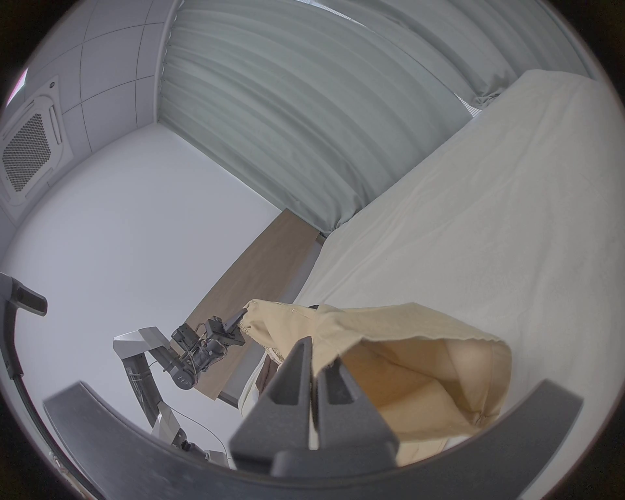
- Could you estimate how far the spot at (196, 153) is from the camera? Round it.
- Roughly 140 cm.
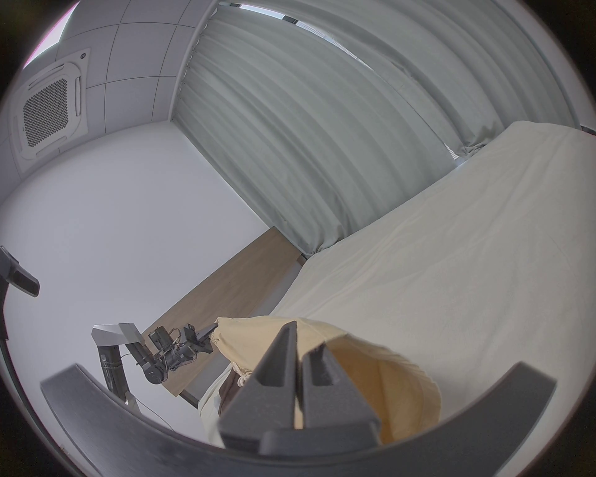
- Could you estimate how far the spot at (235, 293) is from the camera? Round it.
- Roughly 106 cm.
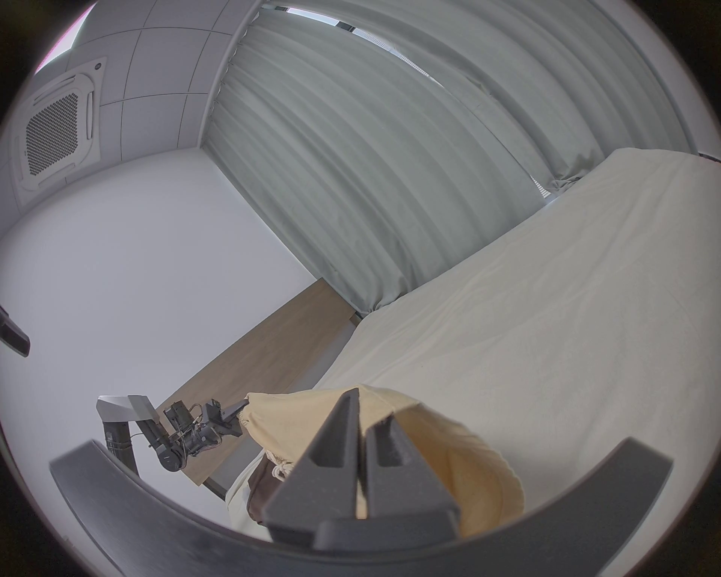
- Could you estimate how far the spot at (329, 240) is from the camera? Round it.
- Roughly 138 cm.
